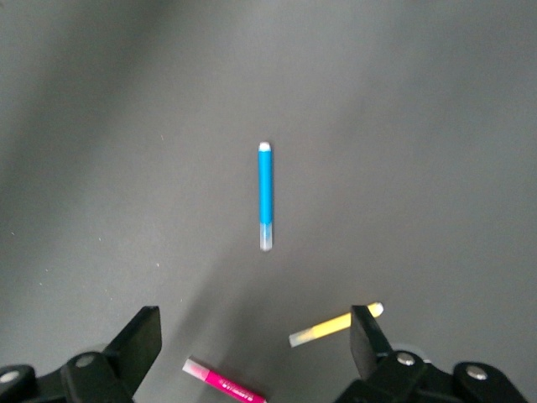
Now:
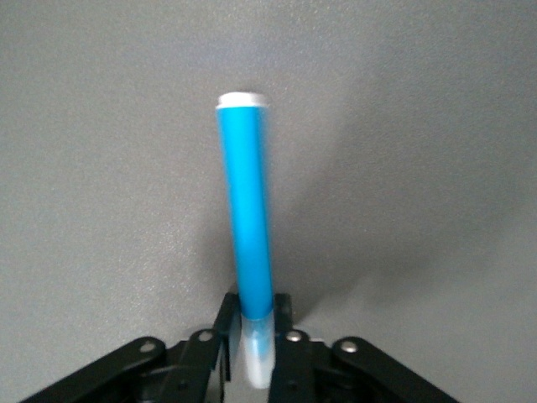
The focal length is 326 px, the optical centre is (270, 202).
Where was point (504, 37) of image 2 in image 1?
[359, 134]
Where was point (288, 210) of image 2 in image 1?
[278, 185]
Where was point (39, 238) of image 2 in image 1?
[183, 186]
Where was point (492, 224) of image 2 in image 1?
[351, 199]
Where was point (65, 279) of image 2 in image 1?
[191, 203]
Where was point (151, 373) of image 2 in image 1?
on the gripper
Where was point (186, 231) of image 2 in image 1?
[240, 189]
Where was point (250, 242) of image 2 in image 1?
[264, 195]
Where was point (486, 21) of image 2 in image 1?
[353, 128]
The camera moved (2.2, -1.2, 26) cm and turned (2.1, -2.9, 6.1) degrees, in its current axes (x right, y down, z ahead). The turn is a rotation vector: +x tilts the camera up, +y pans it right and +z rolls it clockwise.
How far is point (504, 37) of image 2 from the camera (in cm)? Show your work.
Match in image 1: (359, 134)
Lens distortion: small
Without the rotation = (359, 134) rotated by (-2.1, 2.9, -6.1) degrees = (369, 135)
Parallax in x = 369 - 504 = -135 px
Pixels from centre = 369 - 270 = 99 px
Depth = (focal length * move right - pixels from centre * move ahead) / parallax = (326 * 2.2 - 99 * 26) / (-135) = (717.2 - 2574) / (-135) = -1856.8 / (-135) = 13.8 cm
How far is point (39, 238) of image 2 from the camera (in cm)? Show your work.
Match in image 1: (183, 186)
Lens distortion: small
Without the rotation = (183, 186) rotated by (-2.1, 2.9, -6.1) degrees = (200, 206)
Parallax in x = 200 - 39 = 161 px
Pixels from centre = 200 - 270 = -70 px
Depth = (focal length * move right - pixels from centre * move ahead) / parallax = (326 * 2.2 - (-70) * 26) / 161 = (717.2 - (-1820)) / 161 = 2537.2 / 161 = 15.8 cm
